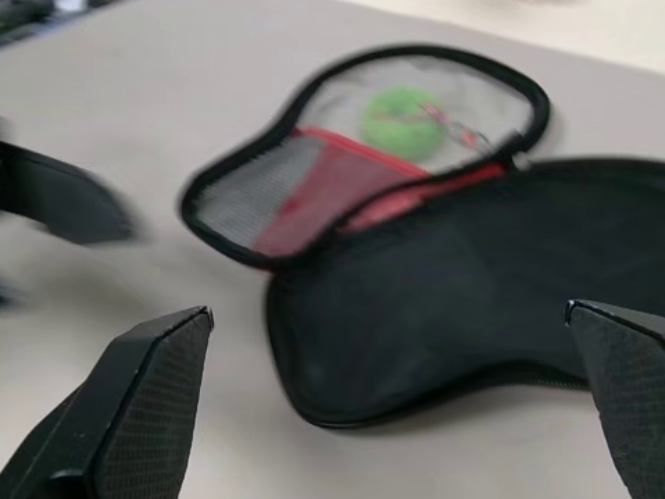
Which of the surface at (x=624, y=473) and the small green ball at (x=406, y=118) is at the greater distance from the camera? the small green ball at (x=406, y=118)
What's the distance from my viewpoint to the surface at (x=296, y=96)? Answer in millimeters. 423 mm
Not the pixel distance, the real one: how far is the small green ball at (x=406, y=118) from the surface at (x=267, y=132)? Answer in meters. 0.105 m
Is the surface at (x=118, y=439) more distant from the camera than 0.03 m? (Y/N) Y
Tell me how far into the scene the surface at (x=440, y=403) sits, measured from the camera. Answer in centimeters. 23.5 cm
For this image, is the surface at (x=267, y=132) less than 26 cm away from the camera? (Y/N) N
